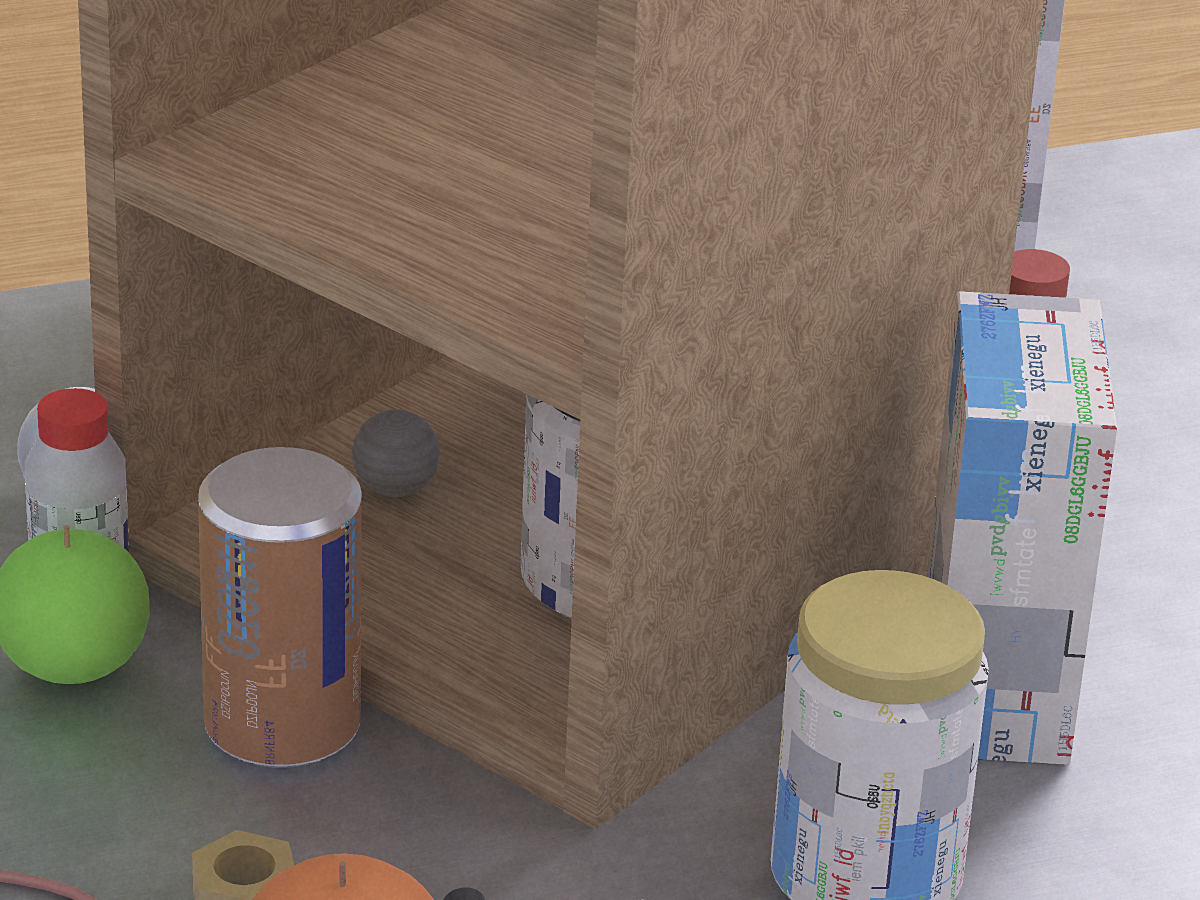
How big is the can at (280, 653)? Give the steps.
True size ≈ 13.4 cm
Endpoints: (280, 447), (280, 767)
Size in pixels = 767 - 447 = 320 px
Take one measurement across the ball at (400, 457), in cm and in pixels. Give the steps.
True size ≈ 3.9 cm
Endpoints: (365, 422), (426, 484)
Size in pixels = sqrt((426 - 365)^2 + (484 - 422)^2) = 87 px
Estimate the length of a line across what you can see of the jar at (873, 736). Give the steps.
True size ≈ 7.6 cm
Endpoints: (782, 729), (978, 746)
Size in pixels = sqrt((978 - 782)^2 + (746 - 729)^2) = 197 px
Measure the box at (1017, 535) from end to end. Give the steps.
True size ≈ 19.7 cm
Endpoints: (993, 759), (1044, 296)
Size in pixels = sqrt((1044 - 993)^2 + (759 - 296)^2) = 466 px
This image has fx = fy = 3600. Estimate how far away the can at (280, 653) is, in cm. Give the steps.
Distance = focal length * true size / size in pixels = 3600 * 13.4 / 320 = 150.8 cm
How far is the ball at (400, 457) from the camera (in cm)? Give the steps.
Distance = focal length * true size / size in pixels = 3600 * 3.9 / 87 = 161.4 cm
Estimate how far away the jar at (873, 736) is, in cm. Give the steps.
Distance = focal length * true size / size in pixels = 3600 * 7.6 / 197 = 138.9 cm
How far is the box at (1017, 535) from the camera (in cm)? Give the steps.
Distance = focal length * true size / size in pixels = 3600 * 19.7 / 466 = 152.2 cm
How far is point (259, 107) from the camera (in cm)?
154.7
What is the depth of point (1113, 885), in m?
1.459
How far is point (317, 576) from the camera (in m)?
1.449
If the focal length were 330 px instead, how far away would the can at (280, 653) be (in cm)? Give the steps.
Distance = focal length * true size / size in pixels = 330 * 13.4 / 320 = 13.8 cm
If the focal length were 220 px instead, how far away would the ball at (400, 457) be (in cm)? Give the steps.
Distance = focal length * true size / size in pixels = 220 * 3.9 / 87 = 9.9 cm
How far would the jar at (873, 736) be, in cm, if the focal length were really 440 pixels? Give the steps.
Distance = focal length * true size / size in pixels = 440 * 7.6 / 197 = 17.0 cm
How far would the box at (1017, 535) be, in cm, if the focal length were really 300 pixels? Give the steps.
Distance = focal length * true size / size in pixels = 300 * 19.7 / 466 = 12.7 cm
